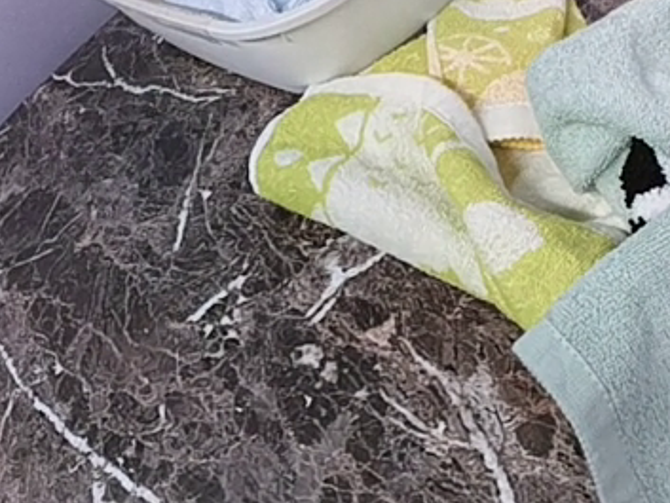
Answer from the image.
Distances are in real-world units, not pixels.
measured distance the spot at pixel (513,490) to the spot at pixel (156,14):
34.5 cm
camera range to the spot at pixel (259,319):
32.0 cm
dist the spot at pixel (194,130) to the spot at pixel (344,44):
14.0 cm
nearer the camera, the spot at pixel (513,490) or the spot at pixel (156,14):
the spot at pixel (513,490)
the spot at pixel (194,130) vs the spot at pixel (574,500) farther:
the spot at pixel (194,130)
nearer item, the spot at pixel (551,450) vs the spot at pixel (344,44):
the spot at pixel (551,450)
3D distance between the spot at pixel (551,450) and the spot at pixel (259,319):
15.7 cm
